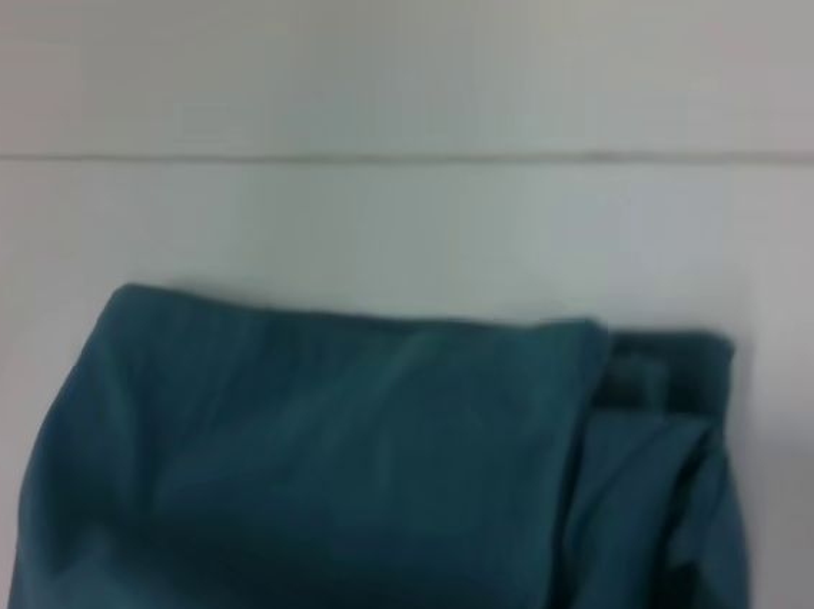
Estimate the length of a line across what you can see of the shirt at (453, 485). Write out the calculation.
Physical size ≈ 28.4 cm
Edge pixels: (23, 485), (734, 485)
Apparent size = 734 - 23 = 711 px
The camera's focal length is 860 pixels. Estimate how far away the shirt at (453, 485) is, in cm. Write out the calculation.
Distance from the camera = focal length · physical size / apparent size = 860 · 28.4 / 711 = 34.4 cm
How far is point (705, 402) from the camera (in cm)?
30.3
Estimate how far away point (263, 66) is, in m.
0.465
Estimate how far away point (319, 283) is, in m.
0.391
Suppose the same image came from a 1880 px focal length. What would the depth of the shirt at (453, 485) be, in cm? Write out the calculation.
Distance from the camera = focal length · physical size / apparent size = 1880 · 28.4 / 711 = 75.1 cm
